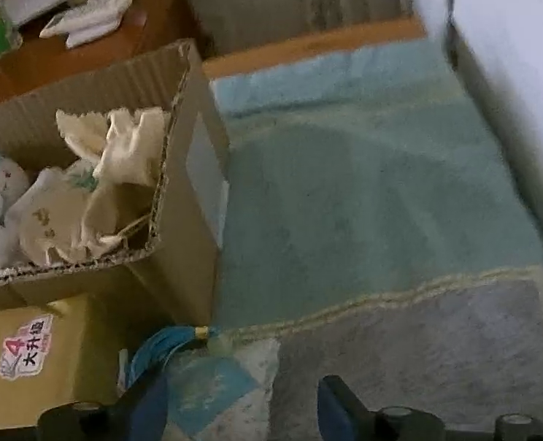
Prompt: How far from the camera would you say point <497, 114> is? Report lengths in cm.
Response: approximately 30.9 cm

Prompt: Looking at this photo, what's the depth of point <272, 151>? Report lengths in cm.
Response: approximately 29.0 cm

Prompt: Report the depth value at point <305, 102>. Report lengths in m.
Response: approximately 0.312 m

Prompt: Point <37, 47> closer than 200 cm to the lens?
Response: yes

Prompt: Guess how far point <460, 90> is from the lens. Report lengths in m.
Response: approximately 0.294 m

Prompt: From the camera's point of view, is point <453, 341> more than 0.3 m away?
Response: no

